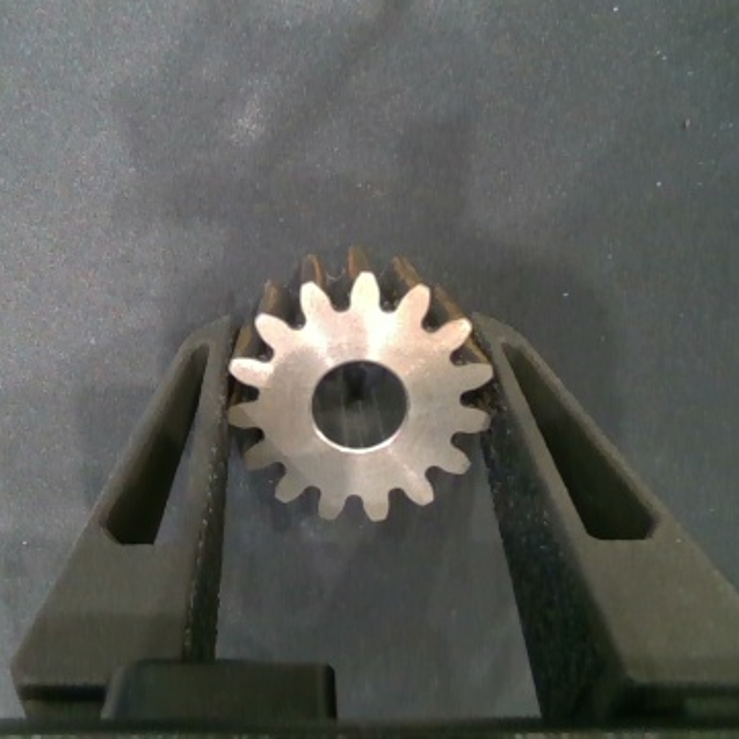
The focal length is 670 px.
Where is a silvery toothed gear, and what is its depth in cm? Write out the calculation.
Pixel: (397, 362)
Edges: (236, 379), (476, 389)
Size in pixels = √((476 − 236)² + (389 − 379)²) = 240 px
True size ≈ 3.7 cm
Depth = focal length × true size ÷ size in pixels = 670 × 3.7 ÷ 240 = 10.3 cm
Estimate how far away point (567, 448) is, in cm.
9.3
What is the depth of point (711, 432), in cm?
12.9
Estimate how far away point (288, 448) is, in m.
0.106
